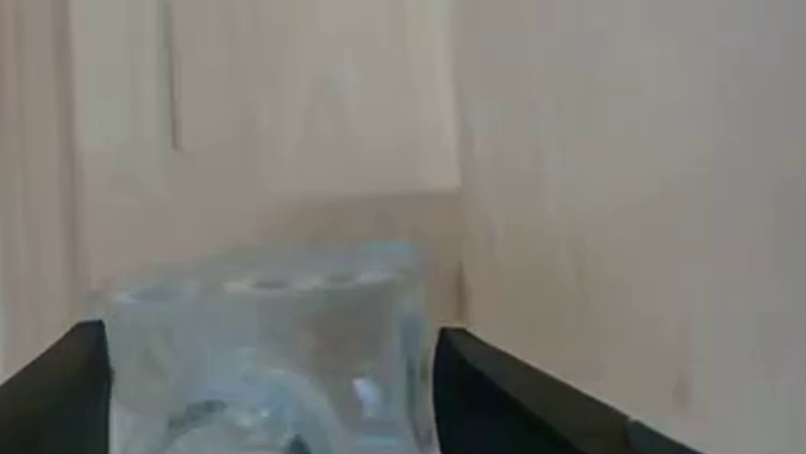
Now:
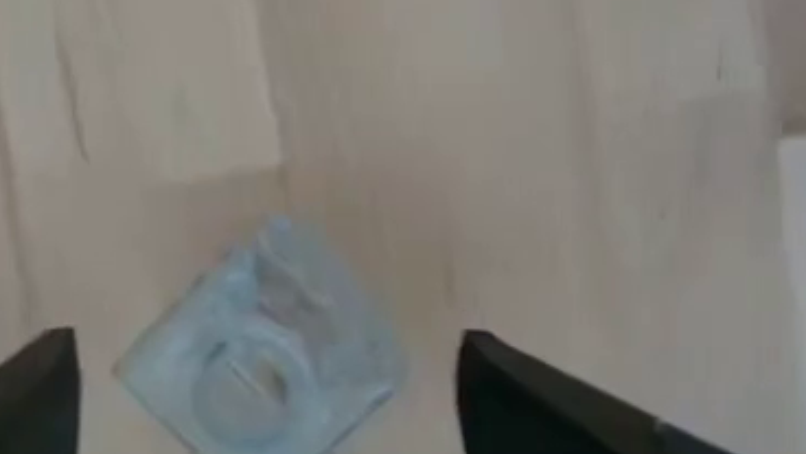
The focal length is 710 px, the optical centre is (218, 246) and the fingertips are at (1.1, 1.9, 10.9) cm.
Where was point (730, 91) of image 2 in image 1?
out of view
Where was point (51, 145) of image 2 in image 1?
[133, 126]
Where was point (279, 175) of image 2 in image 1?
[453, 204]
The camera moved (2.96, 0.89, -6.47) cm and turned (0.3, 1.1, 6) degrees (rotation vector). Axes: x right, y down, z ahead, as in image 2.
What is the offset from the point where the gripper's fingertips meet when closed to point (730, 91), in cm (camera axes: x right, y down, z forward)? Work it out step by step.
In image 1: out of view, so can't triangulate
Depth ≈ 19.8 cm
Right of the camera ≈ 14.5 cm
Down from the camera ≈ -4.4 cm
Offset = (right, down, depth) − fingertips = (14.5, -4.4, 19.8) − (1.1, 1.9, 10.9) = (13.4, -6.3, 8.9) cm
Between the fingers? no
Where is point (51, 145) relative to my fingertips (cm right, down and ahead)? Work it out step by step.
In image 1: (133, 126)
Lens distortion: small
Without the rotation = (133, 126) rotated by (-0.3, -1.1, -6) degrees = (107, 140)
Shift in x = 107 − 51 = 56 px
Pixels from centre = 107 − 218 = -111 px
Depth = (focal length × move right − pixels from centre × move ahead) ÷ shift = (710 × 2.96 − (-111) × (-6.47)) ÷ 56 = (2101.6 − 718.17) ÷ 56 = 1383.43 ÷ 56 = 24.7 cm
Right of the camera = (x − centre x) × depth ÷ focal length = (51 − 218) × 24.7 ÷ 710 = -5.8 cm
Down from the camera = (y − centre y) × depth ÷ focal length = (145 − 246) × 24.7 ÷ 710 = -3.5 cm
Offset = (right, down, depth) − fingertips = (-5.8, -3.5, 24.7) − (1.1, 1.9, 10.9) = (-6.9, -5.4, 13.8) cm
Between the fingers? no
